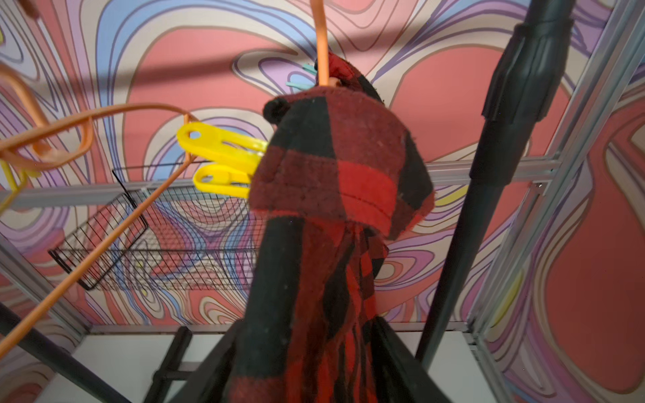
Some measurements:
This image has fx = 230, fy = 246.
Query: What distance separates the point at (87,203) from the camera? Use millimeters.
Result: 463 mm from the camera.
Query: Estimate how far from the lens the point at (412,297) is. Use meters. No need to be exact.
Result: Close to 0.61 m.
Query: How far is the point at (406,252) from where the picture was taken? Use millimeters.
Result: Estimated at 538 mm.
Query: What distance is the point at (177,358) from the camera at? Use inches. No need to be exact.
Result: Somewhere near 24 in.
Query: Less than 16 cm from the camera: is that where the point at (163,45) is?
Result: nope
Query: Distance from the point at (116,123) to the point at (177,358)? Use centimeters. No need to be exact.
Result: I get 56 cm.
